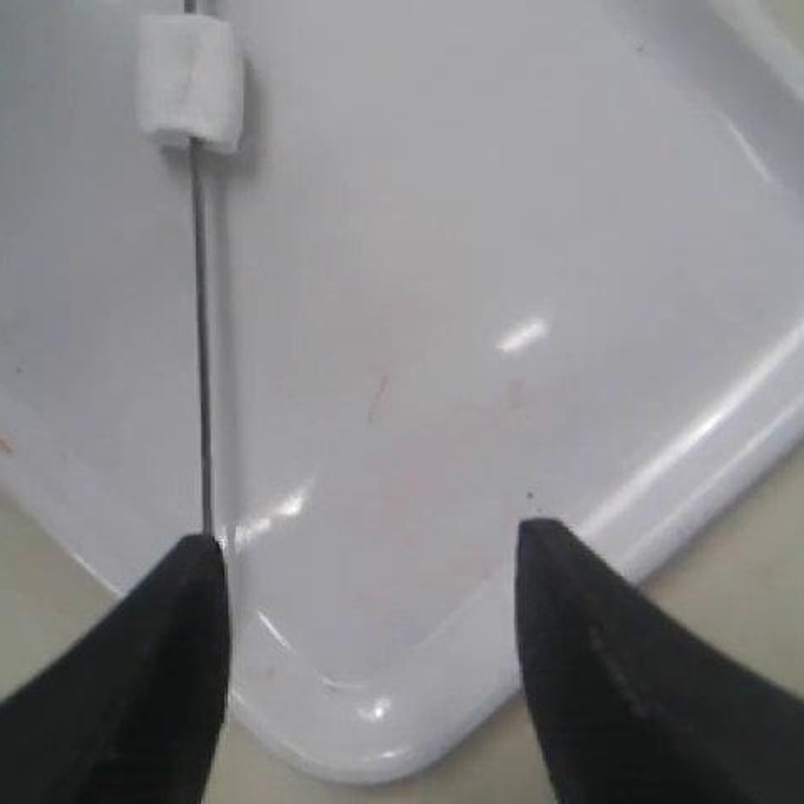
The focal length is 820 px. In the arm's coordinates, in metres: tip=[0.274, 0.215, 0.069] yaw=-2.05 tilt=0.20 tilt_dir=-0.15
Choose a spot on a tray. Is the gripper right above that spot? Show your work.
Tray: pixel (556, 255)
Spot straight below the gripper: (385, 457)
Error right in the image ≈ 0.037 m
Error up in the image ≈ 0.048 m
Image right, in the arm's axes = (cos(yaw), sin(yaw)) = (cos(-2.05), sin(-2.05)) = (-0.461, -0.887)
Image up, in the arm's axes = (-sin(yaw), cos(yaw)) = (0.887, -0.461)
Move = error right × image right + error up × image up = 0.037 × (-0.461, -0.887) + 0.048 × (0.887, -0.461) = (0.026, -0.055) m
New position = tip + move = (0.274, 0.215) + (0.026, -0.055) = (0.300, 0.160) m
Length of the move = √(0.026² + (-0.055)²) = 0.061 m
Lined up (within 0.02 m)? 0.061 ≥ 0.02, so no
